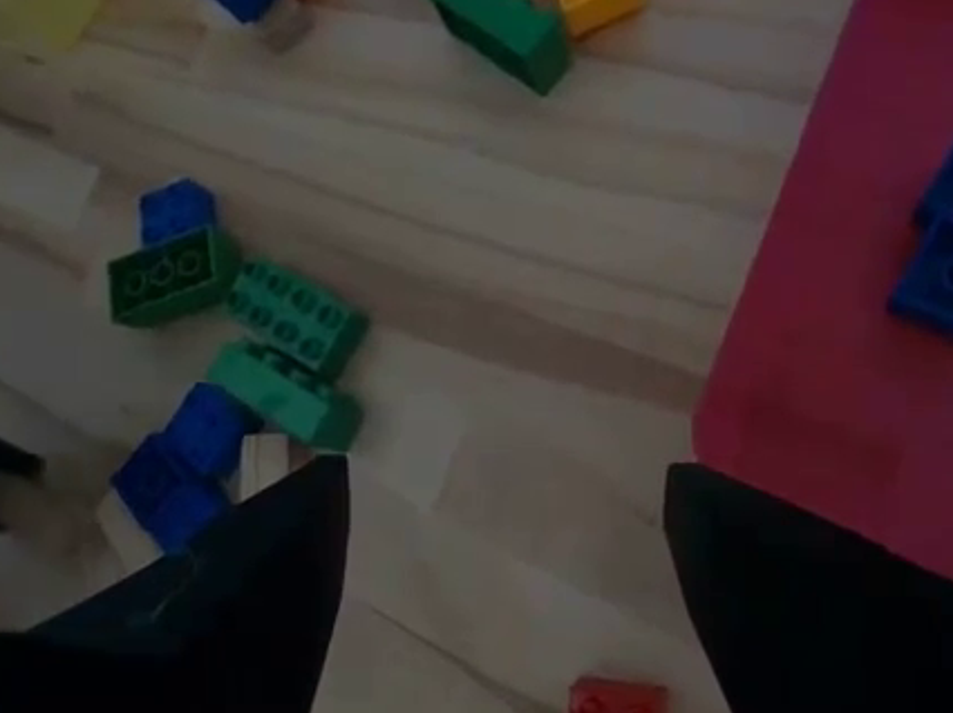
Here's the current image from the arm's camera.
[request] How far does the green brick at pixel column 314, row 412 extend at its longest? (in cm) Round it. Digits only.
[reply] 7
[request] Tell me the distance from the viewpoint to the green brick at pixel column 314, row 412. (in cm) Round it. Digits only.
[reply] 30
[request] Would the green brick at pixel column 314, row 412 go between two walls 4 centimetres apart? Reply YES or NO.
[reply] YES
